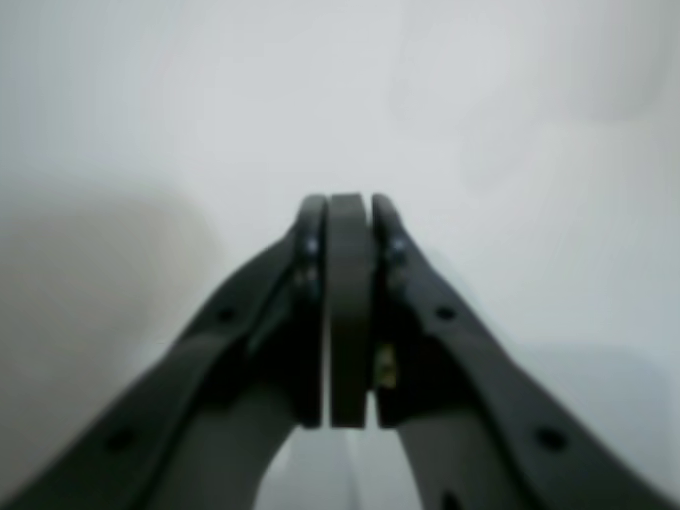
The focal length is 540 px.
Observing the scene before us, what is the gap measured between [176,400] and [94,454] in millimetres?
11

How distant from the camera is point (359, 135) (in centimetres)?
14.9

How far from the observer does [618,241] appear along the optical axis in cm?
14.5

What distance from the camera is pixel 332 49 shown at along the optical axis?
0.486 ft

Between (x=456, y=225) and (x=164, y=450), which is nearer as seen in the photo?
(x=164, y=450)

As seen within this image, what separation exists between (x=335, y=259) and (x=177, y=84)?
86 millimetres

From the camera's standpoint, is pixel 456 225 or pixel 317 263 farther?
pixel 456 225

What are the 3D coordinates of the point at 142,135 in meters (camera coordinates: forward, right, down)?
(0.154, -0.056, -0.034)

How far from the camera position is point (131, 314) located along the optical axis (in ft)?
0.52

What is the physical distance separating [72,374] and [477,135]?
0.447 ft

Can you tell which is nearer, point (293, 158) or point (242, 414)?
point (242, 414)

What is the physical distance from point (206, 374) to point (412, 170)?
9.3 centimetres

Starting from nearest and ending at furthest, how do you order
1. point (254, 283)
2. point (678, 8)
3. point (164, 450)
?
1. point (164, 450)
2. point (254, 283)
3. point (678, 8)

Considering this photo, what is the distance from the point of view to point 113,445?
62mm

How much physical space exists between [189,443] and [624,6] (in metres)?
0.15

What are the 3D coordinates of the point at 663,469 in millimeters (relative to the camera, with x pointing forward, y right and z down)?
(148, 90, 59)

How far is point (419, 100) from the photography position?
0.15 m

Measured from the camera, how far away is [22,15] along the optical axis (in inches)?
6.02

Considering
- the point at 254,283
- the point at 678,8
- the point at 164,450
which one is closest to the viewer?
the point at 164,450

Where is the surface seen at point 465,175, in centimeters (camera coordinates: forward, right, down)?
(14.7, 3.4, -2.2)

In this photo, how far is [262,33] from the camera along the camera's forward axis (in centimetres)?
14.9

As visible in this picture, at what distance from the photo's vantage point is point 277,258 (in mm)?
100

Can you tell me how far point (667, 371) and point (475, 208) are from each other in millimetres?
69
